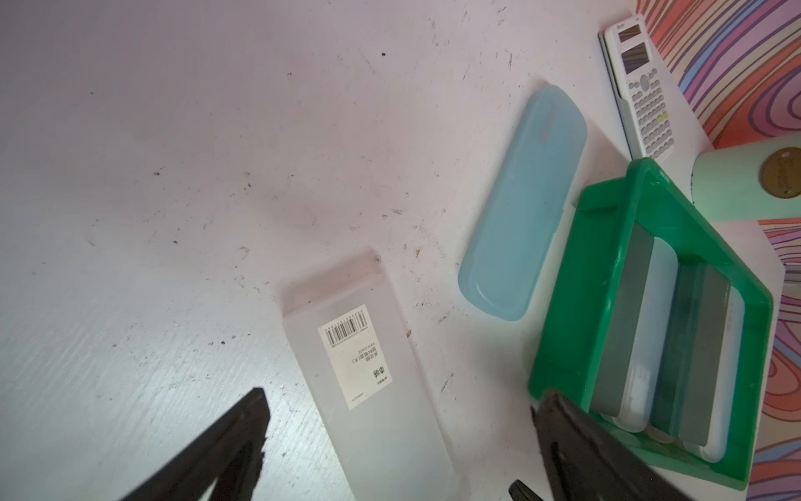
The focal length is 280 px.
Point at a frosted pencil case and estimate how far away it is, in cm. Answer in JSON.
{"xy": [368, 390], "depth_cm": 21.1}
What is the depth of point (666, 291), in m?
0.348
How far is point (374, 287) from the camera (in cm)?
21.3
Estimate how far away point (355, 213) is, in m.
0.207
